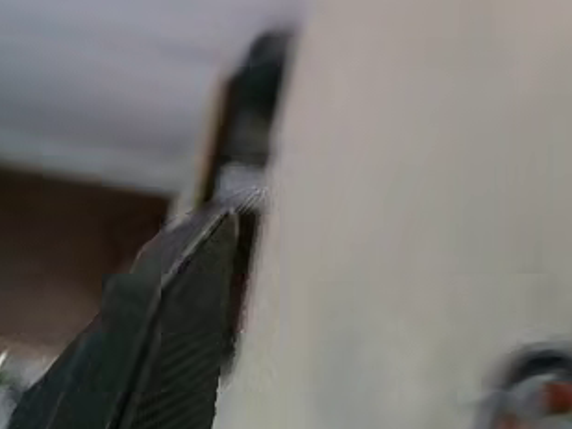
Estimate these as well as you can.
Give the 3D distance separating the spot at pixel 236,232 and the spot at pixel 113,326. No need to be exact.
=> ~0.03 m
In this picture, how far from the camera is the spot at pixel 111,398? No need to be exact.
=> ~0.07 m
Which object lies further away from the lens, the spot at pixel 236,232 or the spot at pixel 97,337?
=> the spot at pixel 236,232
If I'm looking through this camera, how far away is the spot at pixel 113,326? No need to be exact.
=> ~0.08 m
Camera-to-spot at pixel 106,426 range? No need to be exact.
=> ~0.07 m
